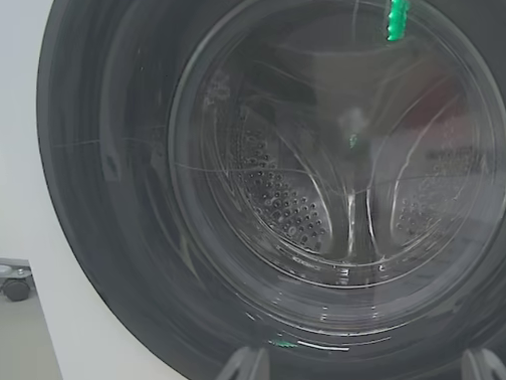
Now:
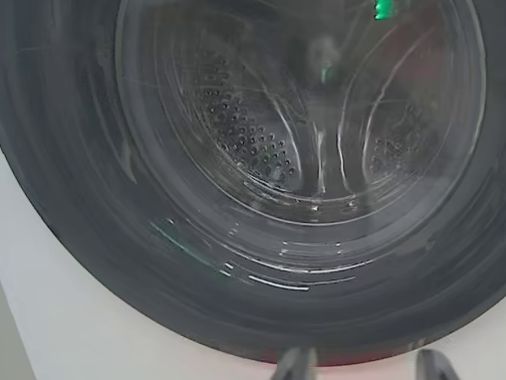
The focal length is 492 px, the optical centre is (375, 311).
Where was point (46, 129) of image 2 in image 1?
[102, 208]
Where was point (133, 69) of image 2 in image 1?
[181, 152]
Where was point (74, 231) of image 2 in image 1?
[124, 300]
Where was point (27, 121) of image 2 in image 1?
[85, 202]
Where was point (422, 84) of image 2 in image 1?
[449, 156]
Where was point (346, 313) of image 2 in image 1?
[380, 373]
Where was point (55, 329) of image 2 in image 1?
out of view
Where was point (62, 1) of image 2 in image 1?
[120, 95]
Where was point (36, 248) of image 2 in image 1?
[87, 315]
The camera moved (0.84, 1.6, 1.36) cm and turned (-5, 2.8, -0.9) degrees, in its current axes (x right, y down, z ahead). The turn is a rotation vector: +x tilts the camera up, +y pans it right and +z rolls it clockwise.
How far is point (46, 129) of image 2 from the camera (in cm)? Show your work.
In image 1: (102, 208)
Lens distortion: too large to triangulate
Depth by eye ≈ 35.5 cm
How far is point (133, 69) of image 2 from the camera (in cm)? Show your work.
In image 1: (181, 152)
Lens distortion: too large to triangulate
Depth by eye ≈ 37.4 cm
